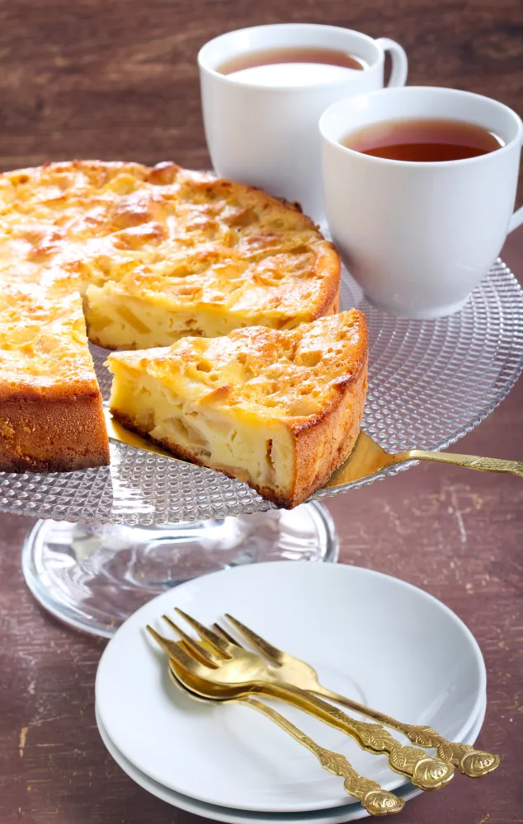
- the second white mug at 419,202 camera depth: 65.6 cm
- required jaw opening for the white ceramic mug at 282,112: 9.7 cm
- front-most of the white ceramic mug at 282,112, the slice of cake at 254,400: the slice of cake
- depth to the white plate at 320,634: 64.3 cm
